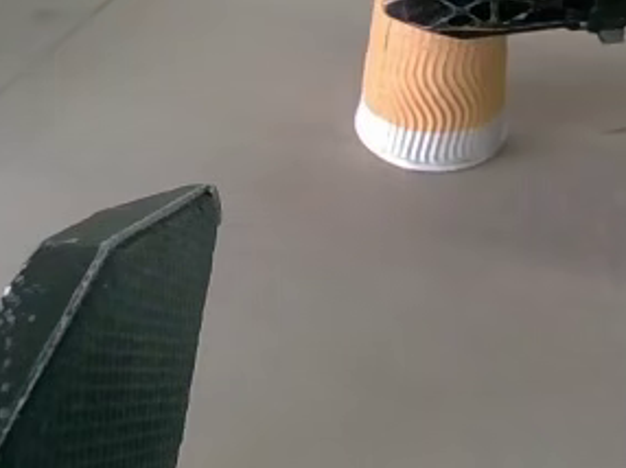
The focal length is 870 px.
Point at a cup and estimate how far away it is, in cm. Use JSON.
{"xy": [432, 114], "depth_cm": 35.1}
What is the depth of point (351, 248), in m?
0.320
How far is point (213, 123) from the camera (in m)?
0.381
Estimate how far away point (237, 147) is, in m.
0.366
